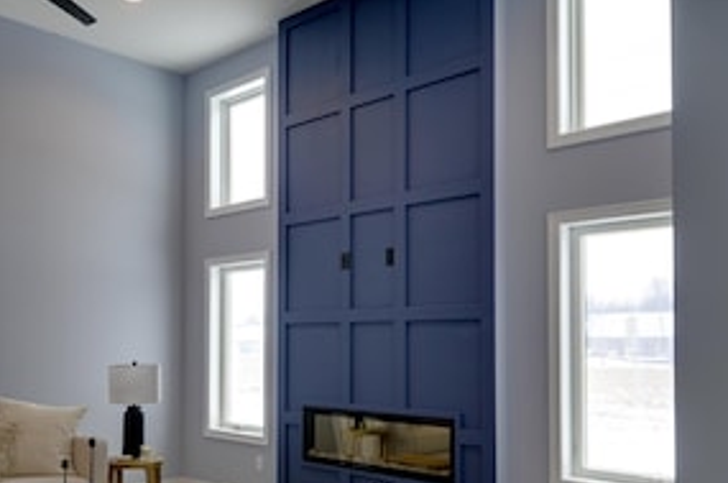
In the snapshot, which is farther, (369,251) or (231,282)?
(231,282)

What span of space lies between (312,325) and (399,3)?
2.40 metres

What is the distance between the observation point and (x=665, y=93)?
443 cm

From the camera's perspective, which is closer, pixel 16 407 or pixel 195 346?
pixel 16 407

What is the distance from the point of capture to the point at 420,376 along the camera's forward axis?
5.02m

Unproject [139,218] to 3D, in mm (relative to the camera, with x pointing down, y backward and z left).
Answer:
(-212, -6536, 2085)

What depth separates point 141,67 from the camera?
675 cm

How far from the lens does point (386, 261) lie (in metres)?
5.31

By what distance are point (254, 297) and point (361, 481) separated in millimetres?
2084

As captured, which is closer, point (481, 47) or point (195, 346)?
point (481, 47)

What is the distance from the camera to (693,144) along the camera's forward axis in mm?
2473

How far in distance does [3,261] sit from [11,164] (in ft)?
2.60

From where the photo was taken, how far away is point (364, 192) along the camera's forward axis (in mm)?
5526

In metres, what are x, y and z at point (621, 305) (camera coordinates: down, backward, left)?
(0.39, -4.46, -1.44)

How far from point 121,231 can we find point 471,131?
10.6 feet

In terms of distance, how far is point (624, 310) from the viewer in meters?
4.45

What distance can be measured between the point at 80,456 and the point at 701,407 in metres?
3.55

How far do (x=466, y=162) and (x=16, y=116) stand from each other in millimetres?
3551

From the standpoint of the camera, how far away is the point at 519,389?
15.3 ft

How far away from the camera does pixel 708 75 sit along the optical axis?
8.15ft

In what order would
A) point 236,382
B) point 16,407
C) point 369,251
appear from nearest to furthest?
1. point 16,407
2. point 369,251
3. point 236,382

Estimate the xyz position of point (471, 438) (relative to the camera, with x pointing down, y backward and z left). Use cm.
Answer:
(126, -469, -66)

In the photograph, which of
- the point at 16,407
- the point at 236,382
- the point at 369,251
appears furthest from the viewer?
the point at 236,382
